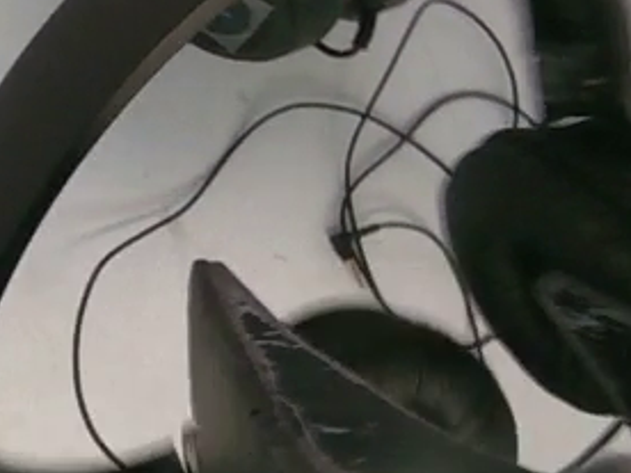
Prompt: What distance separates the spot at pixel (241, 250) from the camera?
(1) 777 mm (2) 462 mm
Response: 2

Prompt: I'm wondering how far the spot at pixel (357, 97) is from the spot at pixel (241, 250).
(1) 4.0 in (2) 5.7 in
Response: 1

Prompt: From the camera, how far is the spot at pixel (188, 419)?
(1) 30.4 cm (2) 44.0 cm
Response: 2

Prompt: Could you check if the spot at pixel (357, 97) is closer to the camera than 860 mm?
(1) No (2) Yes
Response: 2

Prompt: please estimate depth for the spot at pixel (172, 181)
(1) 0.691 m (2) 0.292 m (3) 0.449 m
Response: 3

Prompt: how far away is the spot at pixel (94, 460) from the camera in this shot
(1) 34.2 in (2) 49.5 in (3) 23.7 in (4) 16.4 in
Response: 4

